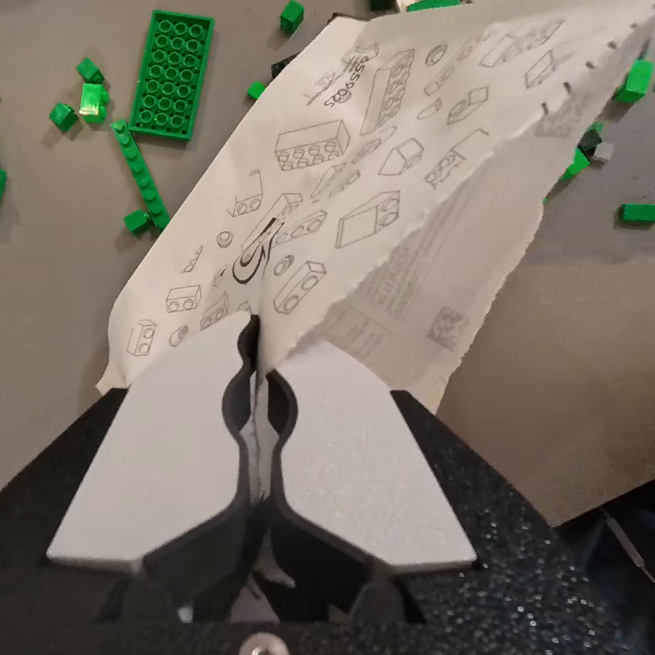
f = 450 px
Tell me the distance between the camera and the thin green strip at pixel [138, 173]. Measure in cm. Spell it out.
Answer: Twenty-two centimetres.
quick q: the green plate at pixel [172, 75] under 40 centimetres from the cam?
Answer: Yes.
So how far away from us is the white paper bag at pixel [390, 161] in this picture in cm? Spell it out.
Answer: Thirteen centimetres.
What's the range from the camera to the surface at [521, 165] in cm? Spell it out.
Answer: Twelve centimetres.
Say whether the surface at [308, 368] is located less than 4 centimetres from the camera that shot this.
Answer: No.
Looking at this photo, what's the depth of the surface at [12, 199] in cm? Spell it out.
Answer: Twenty-two centimetres.
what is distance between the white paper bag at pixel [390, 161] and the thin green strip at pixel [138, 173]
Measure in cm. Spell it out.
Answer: Fifteen centimetres.
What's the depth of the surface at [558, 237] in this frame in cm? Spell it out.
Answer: Twenty-four centimetres.
